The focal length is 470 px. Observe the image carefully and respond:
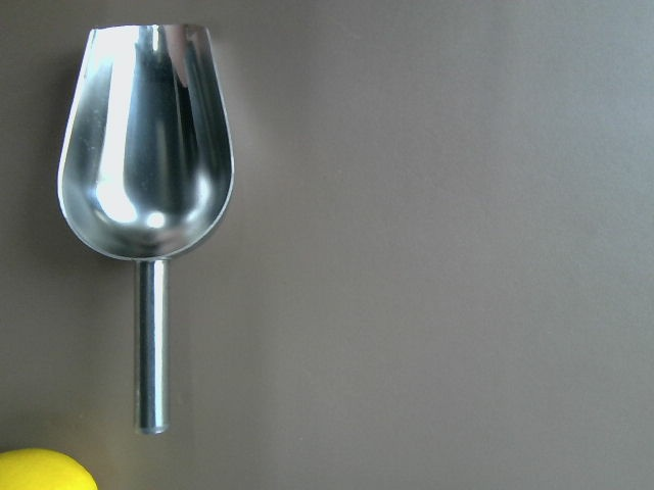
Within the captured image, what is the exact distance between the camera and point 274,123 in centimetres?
29.3

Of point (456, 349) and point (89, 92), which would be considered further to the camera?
point (456, 349)

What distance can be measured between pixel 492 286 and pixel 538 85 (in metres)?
0.127

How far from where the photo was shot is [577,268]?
0.299 m

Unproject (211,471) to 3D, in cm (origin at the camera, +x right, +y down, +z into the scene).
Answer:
(-7.8, 15.2, 31.4)

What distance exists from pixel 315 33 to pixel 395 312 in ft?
0.594

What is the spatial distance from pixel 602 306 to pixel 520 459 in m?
0.114

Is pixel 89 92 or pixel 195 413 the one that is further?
pixel 195 413

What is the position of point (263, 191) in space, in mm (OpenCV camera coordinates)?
(-41, -33, 297)

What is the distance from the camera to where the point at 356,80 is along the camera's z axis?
0.290 metres

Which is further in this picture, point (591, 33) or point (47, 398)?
point (47, 398)

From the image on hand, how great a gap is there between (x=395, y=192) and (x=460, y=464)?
185 mm

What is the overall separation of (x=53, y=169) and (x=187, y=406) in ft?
0.570

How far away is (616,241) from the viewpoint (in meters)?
0.298

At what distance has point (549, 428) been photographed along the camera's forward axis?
309 mm

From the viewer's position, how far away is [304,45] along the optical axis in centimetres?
28.9

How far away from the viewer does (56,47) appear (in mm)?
289

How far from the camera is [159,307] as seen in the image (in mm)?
266

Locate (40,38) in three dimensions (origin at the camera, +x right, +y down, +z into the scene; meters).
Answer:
(-0.177, -0.126, 0.289)

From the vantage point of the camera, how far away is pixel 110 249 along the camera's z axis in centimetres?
25.4

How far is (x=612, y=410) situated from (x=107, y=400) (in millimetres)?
330
